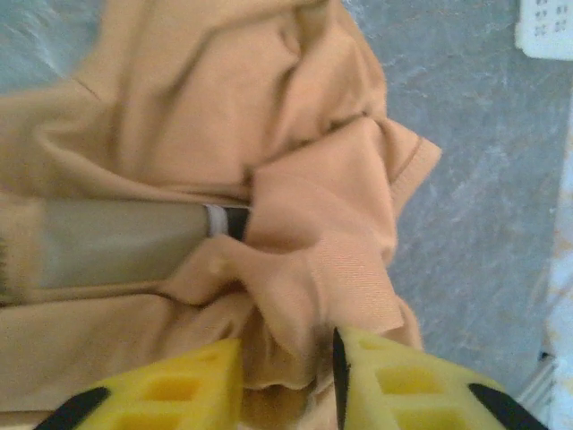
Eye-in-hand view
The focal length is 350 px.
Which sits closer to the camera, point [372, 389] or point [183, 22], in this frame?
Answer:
Point [372, 389]
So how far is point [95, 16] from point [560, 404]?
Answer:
73.4 centimetres
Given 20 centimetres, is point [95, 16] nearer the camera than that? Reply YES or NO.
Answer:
YES
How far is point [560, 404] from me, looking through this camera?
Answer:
53.5 centimetres
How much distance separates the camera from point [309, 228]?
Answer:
11.8 centimetres
